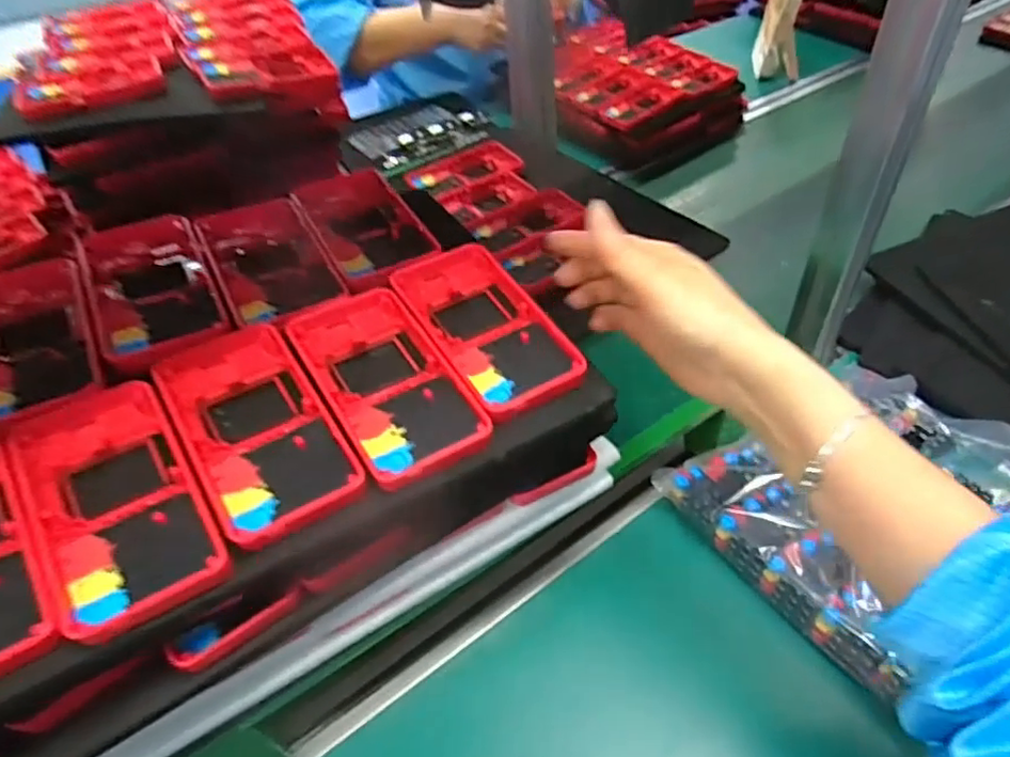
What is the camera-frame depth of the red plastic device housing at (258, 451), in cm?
31.8
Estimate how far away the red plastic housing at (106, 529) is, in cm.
29.2
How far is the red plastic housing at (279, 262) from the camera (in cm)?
39.1
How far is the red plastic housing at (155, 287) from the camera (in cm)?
37.9
